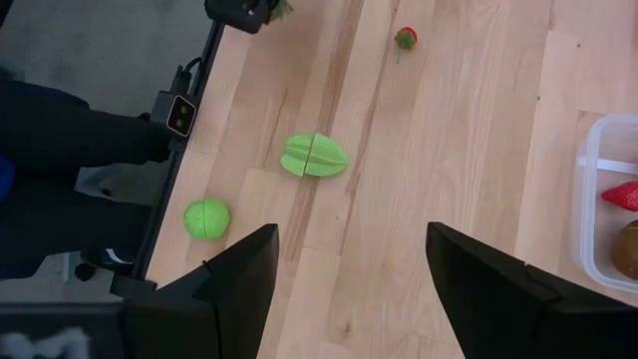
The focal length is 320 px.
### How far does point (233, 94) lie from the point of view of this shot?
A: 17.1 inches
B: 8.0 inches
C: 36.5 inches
A

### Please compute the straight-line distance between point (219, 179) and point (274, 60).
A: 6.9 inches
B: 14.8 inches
A

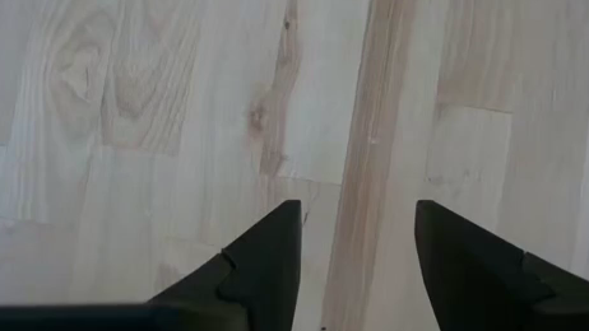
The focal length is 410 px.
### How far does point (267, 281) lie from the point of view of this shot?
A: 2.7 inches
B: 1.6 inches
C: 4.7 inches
A

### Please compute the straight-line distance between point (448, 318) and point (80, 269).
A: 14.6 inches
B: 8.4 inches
B

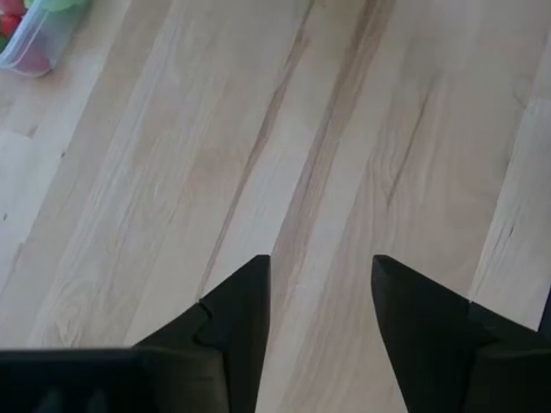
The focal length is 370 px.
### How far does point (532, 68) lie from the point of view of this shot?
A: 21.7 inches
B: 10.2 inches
B

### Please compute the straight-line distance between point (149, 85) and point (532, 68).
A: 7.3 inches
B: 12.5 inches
B

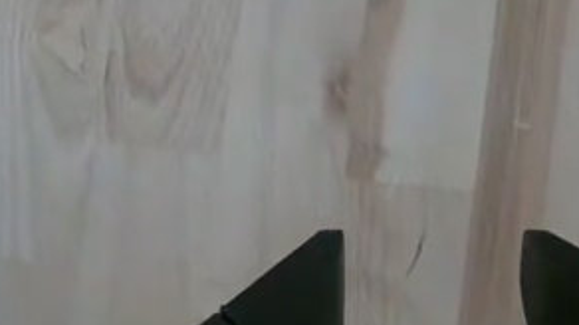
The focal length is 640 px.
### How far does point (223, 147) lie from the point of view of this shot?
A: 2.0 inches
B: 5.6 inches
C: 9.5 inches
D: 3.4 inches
C

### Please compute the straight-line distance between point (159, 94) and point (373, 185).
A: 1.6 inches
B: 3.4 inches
B

